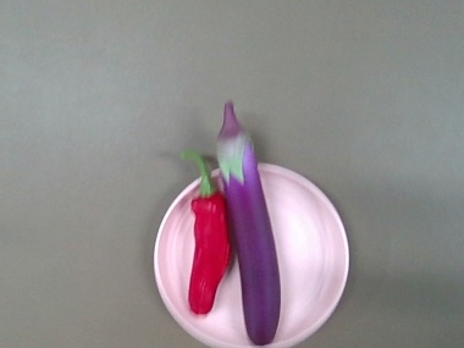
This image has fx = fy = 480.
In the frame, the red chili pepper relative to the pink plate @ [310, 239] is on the left.
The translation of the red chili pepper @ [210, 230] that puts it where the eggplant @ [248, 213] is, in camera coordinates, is 3.4 cm right, 1.7 cm up and 2.2 cm back.
